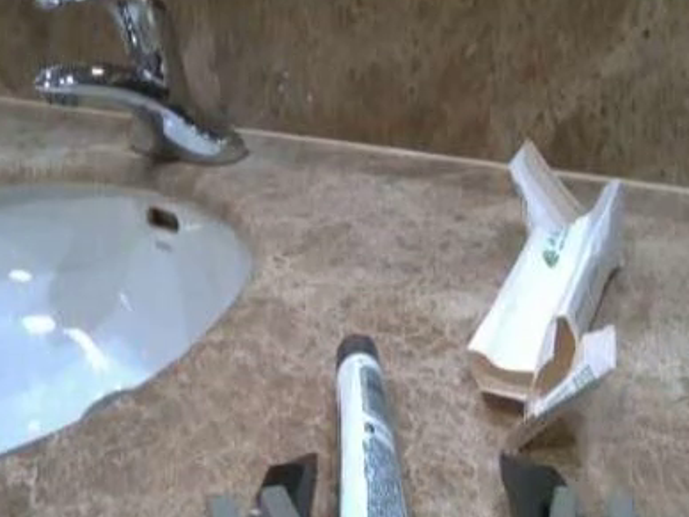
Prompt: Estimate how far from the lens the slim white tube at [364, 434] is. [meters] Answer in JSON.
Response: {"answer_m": 0.224}

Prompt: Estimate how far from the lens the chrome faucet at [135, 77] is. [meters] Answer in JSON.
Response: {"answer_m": 0.542}

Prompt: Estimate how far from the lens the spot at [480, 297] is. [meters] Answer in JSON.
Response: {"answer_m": 0.333}

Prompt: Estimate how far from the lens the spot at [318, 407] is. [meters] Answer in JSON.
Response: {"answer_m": 0.275}

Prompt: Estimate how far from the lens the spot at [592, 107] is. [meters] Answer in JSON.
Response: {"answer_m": 0.436}

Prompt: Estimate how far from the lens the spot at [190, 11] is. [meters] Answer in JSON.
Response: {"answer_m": 0.642}

